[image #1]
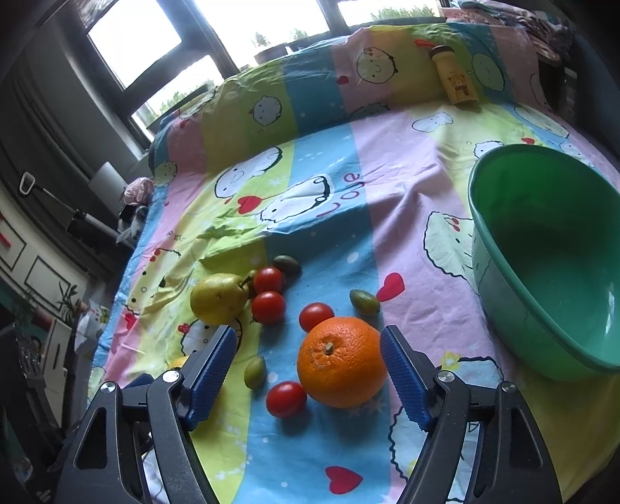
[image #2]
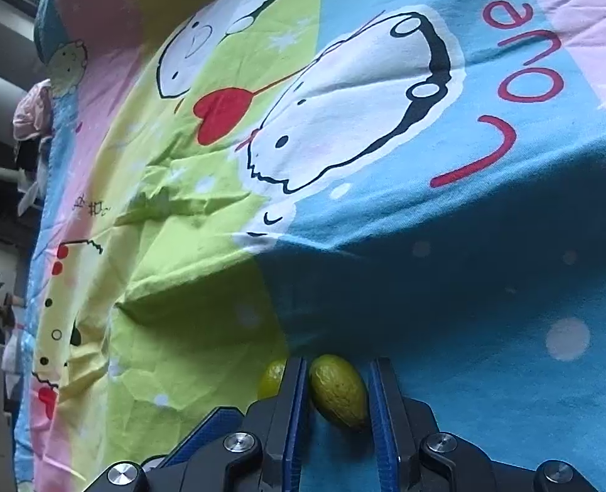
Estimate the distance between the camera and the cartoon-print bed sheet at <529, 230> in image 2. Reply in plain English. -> 8.9 cm from the camera.
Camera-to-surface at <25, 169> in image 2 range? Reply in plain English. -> 58.4 cm, roughly.
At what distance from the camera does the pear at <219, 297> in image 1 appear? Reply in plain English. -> Close to 21.4 cm.
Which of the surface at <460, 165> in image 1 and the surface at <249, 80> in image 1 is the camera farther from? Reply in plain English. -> The surface at <249, 80> in image 1 is the farther one.
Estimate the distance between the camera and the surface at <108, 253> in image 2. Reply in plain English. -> Estimated at 23.1 cm.
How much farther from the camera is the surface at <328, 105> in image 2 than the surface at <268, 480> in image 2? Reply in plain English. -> Close to 8.1 cm.
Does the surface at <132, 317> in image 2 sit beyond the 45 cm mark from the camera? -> No.
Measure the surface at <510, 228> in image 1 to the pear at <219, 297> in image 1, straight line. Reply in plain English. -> approx 29.0 cm
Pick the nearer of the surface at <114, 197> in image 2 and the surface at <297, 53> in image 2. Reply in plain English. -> That would be the surface at <297, 53> in image 2.
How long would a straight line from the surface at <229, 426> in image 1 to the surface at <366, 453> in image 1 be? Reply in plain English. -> My estimate is 12.4 cm.
